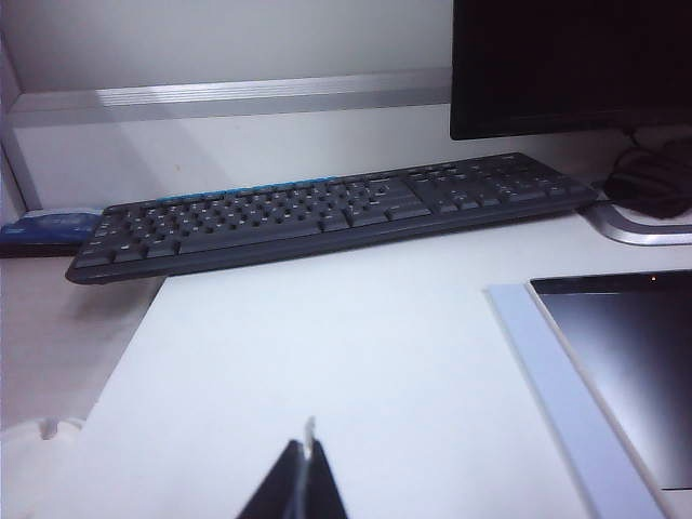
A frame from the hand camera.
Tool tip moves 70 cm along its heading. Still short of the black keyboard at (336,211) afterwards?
no

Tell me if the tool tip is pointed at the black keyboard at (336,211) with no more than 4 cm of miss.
no

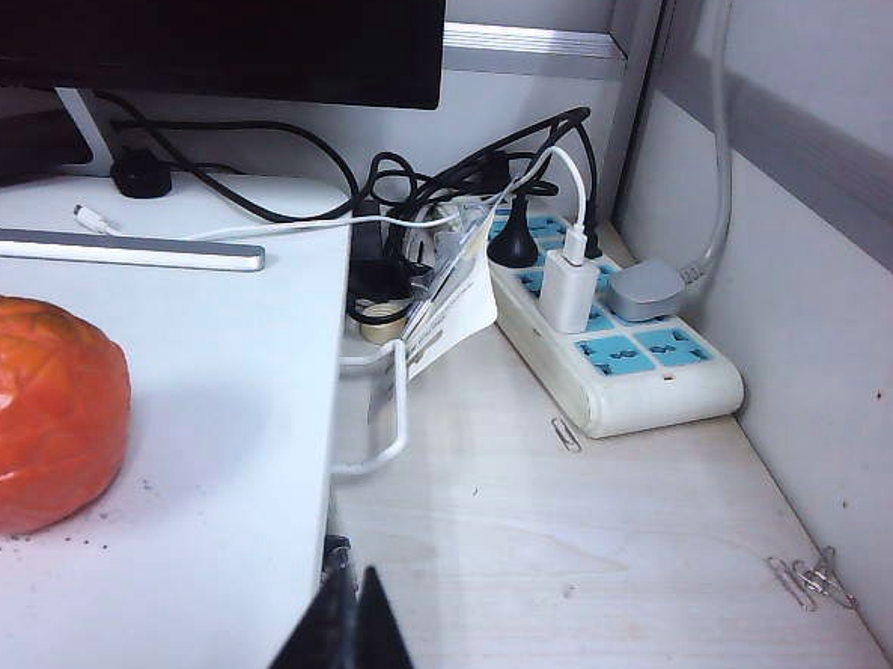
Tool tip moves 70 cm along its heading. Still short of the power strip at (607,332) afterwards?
no

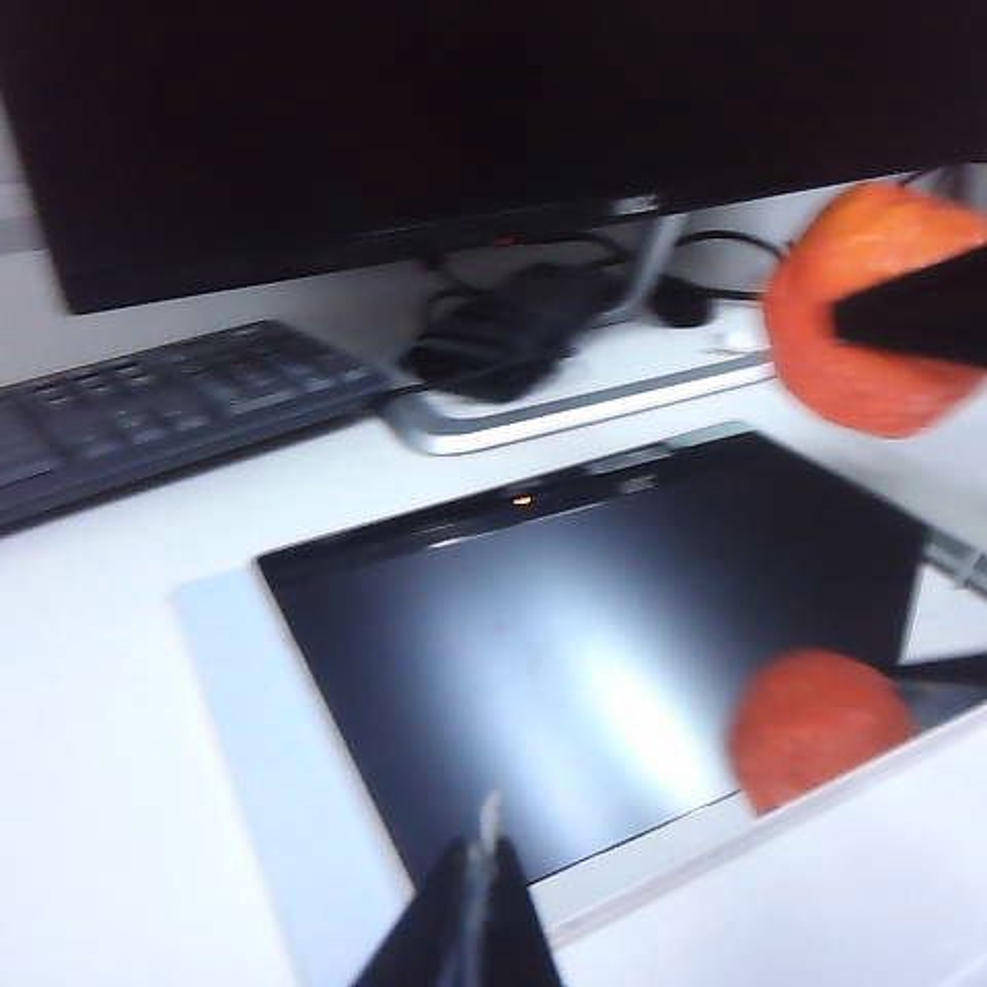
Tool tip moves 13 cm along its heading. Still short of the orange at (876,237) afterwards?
yes

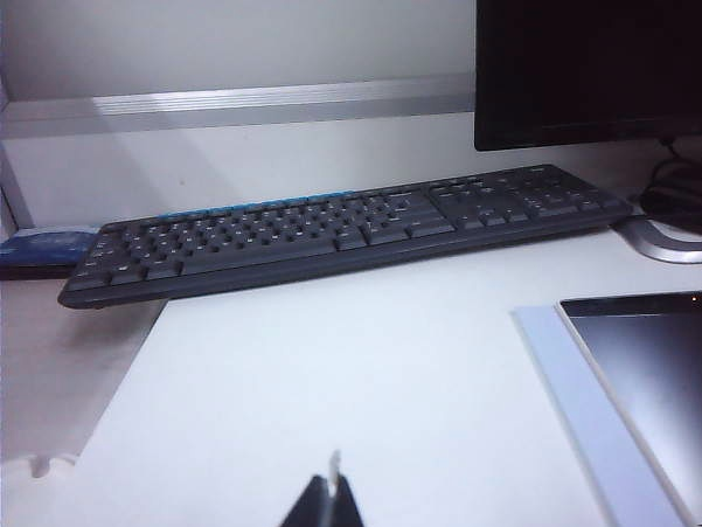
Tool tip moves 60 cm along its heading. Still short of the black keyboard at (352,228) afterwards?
no

